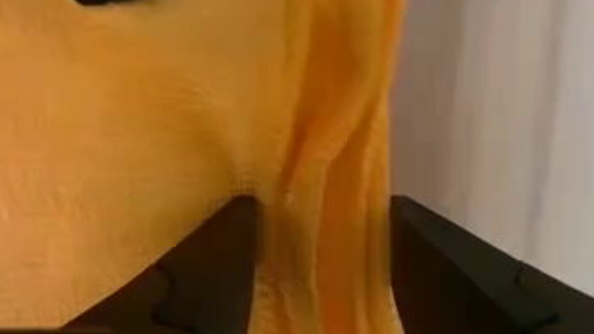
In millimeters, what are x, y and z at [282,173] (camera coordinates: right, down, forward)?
(-3, 1, 111)

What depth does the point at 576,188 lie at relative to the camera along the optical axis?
13.1 cm

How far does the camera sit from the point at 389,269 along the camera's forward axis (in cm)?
10.8

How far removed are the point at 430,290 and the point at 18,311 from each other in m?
0.09

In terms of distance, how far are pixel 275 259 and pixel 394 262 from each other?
0.083 ft

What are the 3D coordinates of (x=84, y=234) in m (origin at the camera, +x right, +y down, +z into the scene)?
(-0.045, 0.014, 0.114)

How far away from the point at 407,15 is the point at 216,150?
0.05 meters

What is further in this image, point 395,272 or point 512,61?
point 512,61

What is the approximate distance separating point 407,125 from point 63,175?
0.08 m

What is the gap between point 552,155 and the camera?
13.0cm

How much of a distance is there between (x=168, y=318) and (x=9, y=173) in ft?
0.23

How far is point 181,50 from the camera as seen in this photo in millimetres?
106

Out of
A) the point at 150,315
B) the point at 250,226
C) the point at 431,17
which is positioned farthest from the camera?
the point at 431,17

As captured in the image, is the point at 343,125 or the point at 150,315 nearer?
the point at 150,315

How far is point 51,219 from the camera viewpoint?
0.11 meters

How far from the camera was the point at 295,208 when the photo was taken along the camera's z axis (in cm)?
11.1

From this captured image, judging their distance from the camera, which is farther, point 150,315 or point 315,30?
point 315,30

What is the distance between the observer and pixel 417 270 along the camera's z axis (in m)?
0.09

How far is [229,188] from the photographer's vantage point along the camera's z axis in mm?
113

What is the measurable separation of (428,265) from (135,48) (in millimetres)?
69

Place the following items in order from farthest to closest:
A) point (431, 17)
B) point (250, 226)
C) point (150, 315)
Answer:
point (431, 17), point (250, 226), point (150, 315)

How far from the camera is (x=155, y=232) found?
0.376 ft

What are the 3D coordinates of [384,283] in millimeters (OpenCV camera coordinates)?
(18, 24, 115)
